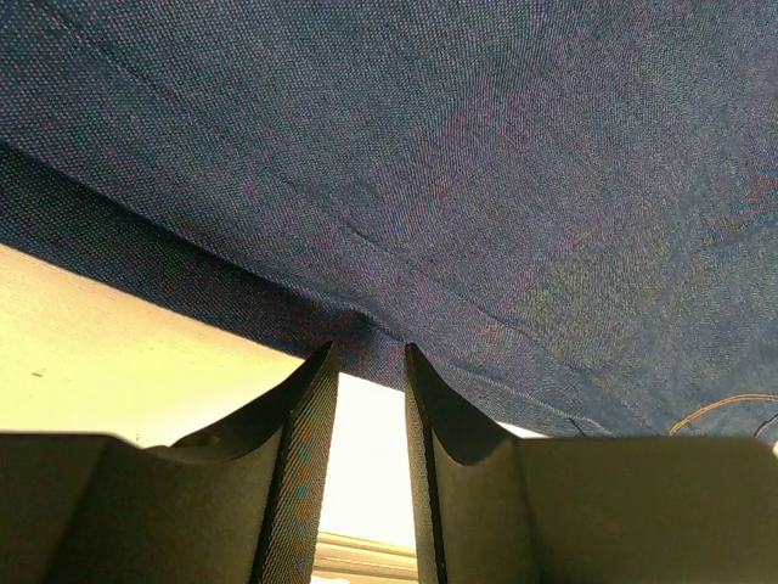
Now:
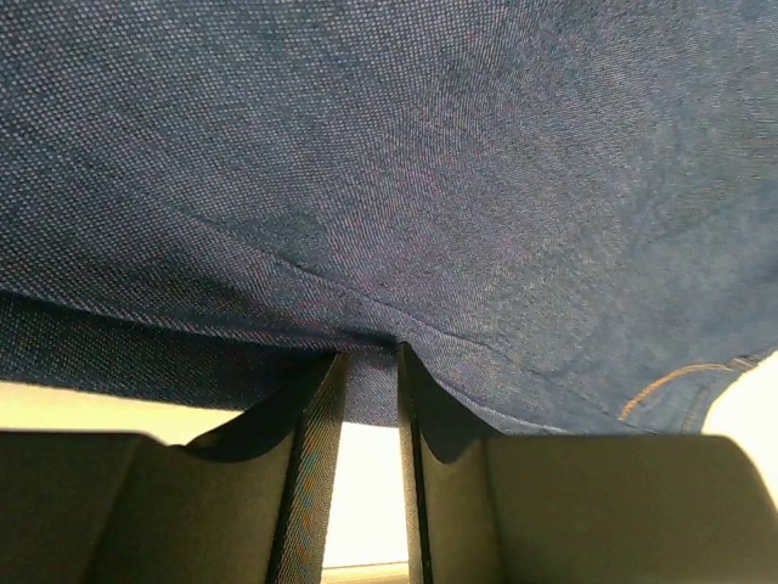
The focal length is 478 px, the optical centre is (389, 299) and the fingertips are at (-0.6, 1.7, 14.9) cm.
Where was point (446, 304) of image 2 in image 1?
[490, 286]
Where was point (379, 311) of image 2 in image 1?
[429, 285]
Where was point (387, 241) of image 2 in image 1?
[436, 220]
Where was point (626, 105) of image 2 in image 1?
[666, 108]
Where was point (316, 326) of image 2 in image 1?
[371, 292]
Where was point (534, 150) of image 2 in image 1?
[575, 146]
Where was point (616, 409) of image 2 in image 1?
[662, 427]
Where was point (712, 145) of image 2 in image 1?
[762, 155]
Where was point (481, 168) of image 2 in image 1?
[525, 159]
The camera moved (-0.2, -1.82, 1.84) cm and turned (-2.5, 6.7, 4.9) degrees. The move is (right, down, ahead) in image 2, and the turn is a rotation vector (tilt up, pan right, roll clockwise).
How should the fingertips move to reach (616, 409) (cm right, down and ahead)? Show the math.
Match in image 1: (662, 427)
Lens distortion: small
Corrected for the turn = (662, 427) rotated by (2.5, -6.7, -4.9) degrees = (598, 378)
Disparity in y = 378 - 409 = -31 px
Pixels from centre = 378 - 299 = 79 px
Depth = (focal length * move down - pixels from centre * move ahead) / disparity = (478 * (-1.82) - 79 * 1.84) / (-31) = (-869.96 - 145.36) / (-31) = -1015.32 / (-31) = 32.8 cm
Right of the camera ~ 15.8 cm
Down from the camera ~ 7.6 cm
From the fingertips = (right, down, depth) - fingertips = (15.8, 7.6, 32.8) - (-0.6, 1.7, 14.9) = (16.4, 5.9, 17.9) cm
Would the fingertips close on that exact spot? no
